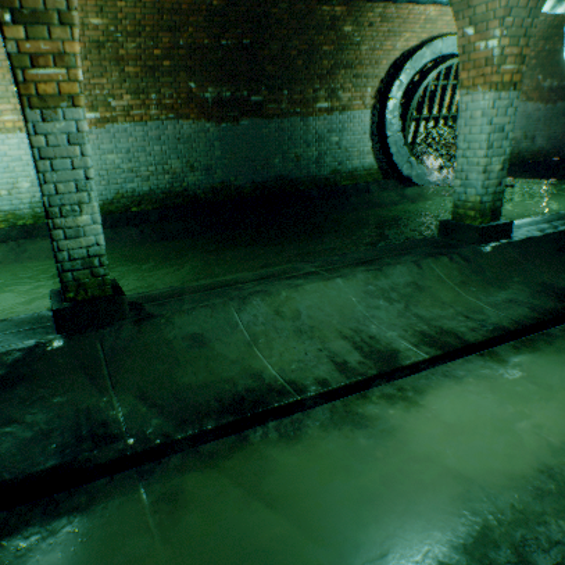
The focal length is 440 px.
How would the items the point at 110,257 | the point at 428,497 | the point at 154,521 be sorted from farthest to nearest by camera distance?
the point at 110,257 > the point at 428,497 > the point at 154,521

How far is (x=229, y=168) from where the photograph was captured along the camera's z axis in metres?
9.33

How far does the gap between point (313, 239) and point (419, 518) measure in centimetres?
663

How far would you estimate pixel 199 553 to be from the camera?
2.21 metres

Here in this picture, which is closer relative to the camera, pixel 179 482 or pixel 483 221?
pixel 179 482

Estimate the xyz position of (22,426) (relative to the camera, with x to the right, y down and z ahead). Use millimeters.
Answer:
(-1810, 1005, 2900)

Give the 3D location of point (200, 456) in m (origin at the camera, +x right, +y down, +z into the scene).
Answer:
(-0.56, 1.15, 2.89)

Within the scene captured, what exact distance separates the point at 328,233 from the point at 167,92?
414 centimetres

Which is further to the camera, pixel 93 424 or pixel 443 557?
pixel 93 424

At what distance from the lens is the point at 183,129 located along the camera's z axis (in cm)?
863

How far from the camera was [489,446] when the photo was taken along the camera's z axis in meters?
3.00

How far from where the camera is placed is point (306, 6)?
854 centimetres

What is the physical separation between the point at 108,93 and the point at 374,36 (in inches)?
226

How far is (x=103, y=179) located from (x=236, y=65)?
3.43 m

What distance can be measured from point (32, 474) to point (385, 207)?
9435 millimetres

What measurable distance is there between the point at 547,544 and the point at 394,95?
32.8 feet

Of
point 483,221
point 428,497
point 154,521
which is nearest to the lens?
point 154,521

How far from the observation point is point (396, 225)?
31.6ft

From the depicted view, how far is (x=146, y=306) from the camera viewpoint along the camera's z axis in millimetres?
4214

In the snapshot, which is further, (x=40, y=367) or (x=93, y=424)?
(x=40, y=367)

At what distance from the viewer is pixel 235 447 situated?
2974 mm

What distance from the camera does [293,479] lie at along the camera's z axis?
2.70 metres

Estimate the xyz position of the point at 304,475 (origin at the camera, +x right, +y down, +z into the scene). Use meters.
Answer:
(0.12, 1.18, 2.74)
